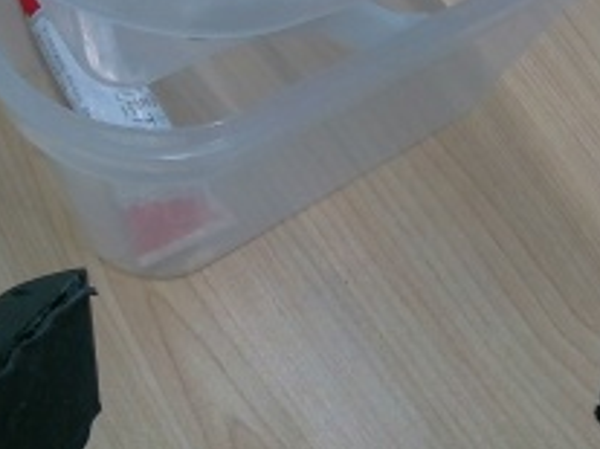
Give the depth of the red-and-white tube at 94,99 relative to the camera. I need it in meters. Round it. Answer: 0.21 m
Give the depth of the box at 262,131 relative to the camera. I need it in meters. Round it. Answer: 0.12 m
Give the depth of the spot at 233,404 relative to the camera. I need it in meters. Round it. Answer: 0.20 m
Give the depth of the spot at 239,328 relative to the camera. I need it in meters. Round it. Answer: 0.21 m
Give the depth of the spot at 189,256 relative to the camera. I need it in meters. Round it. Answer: 0.21 m
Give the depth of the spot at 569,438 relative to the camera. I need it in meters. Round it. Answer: 0.22 m
